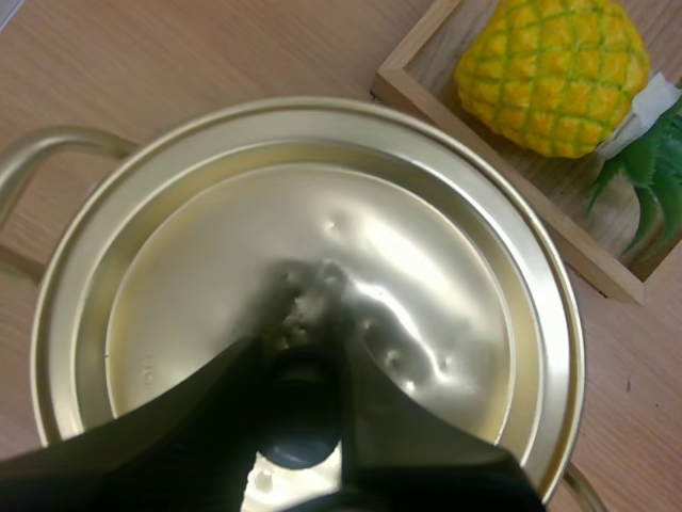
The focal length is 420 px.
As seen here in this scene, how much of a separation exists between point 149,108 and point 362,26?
0.357 feet

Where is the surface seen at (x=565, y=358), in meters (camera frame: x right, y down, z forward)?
(0.071, 0.034, 0.135)

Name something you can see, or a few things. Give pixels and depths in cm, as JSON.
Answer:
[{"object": "pineapple", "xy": [553, 69], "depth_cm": 14.1}, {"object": "lid", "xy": [321, 245], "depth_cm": 13.0}]

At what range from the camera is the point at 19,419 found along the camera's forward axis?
0.203m

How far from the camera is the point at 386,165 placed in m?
0.128

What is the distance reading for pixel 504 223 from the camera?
12.9cm

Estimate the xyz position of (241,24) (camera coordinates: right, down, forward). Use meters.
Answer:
(-0.051, -0.109, 0.194)

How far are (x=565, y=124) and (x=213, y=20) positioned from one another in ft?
0.531

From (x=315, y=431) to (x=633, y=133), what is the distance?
0.503ft

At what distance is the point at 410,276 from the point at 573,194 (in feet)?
0.397

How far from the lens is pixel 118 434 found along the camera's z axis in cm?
6.8

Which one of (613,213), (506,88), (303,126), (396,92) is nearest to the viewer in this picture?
(303,126)

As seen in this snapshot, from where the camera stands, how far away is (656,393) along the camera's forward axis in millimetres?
218

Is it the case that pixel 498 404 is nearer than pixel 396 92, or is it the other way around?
pixel 498 404

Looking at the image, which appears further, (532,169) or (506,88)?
(532,169)

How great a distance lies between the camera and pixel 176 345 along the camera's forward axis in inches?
5.21

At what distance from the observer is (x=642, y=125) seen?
5.89 inches

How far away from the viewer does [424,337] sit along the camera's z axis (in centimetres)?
13.4
